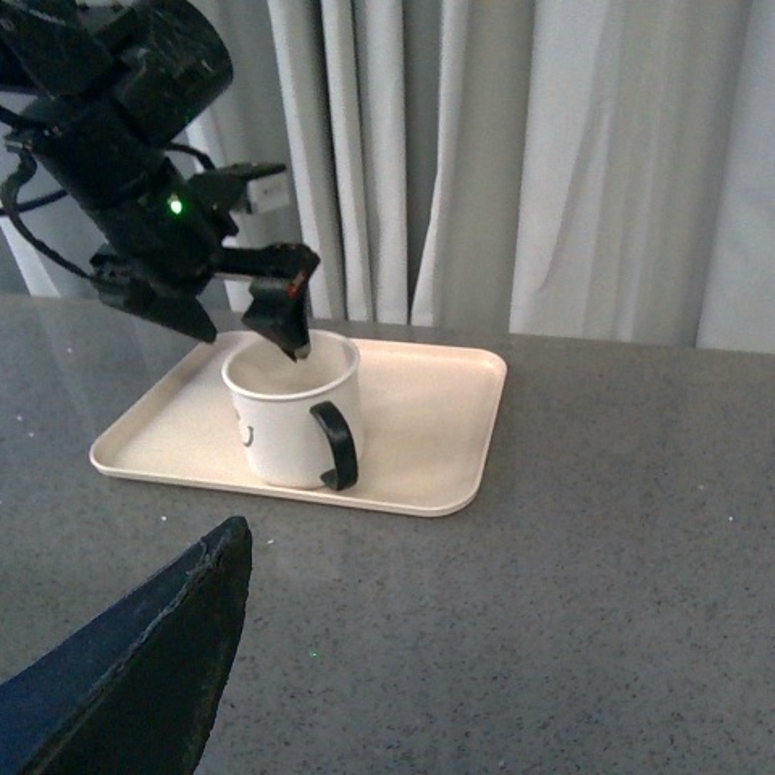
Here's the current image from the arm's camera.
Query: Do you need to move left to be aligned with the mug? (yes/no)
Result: Yes.
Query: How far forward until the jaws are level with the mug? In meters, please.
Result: 0.285 m.
